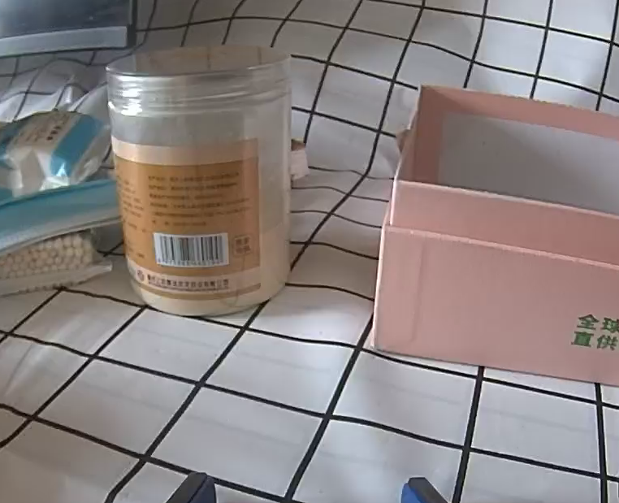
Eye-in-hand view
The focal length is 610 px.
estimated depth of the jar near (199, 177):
23 centimetres
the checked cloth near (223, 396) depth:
20 centimetres
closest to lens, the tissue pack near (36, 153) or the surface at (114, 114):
The surface at (114, 114)
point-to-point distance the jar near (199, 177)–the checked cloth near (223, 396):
8 centimetres
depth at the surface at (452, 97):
37 centimetres
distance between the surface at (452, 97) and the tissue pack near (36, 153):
26 centimetres
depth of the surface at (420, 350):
23 centimetres
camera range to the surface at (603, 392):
21 centimetres
